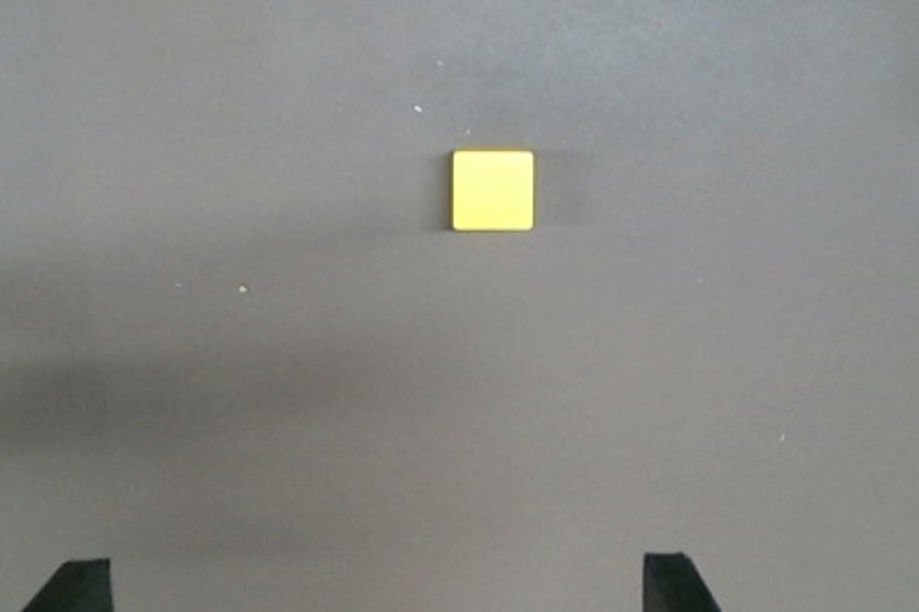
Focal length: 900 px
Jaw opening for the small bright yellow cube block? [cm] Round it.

5 cm

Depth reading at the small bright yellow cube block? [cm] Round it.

56 cm

